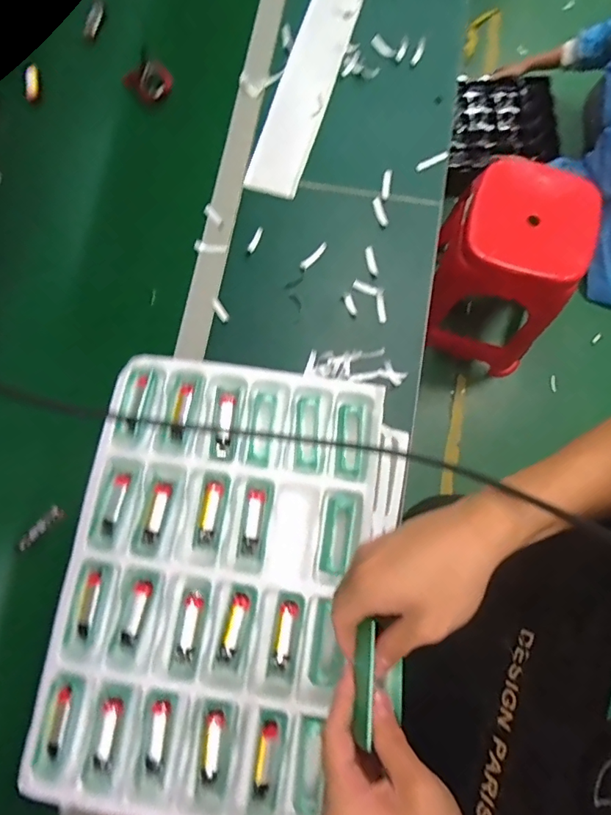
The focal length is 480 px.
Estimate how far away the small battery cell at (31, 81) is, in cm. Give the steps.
Opposite edges: (31, 64), (33, 103)
Real size: about 6.3 cm
Apparent size = sqrt((33 - 31)^2 + (103 - 64)^2) = 39 px
Depth = focal length * real size / apparent size = 480 * 6.3 / 39 = 77.5 cm
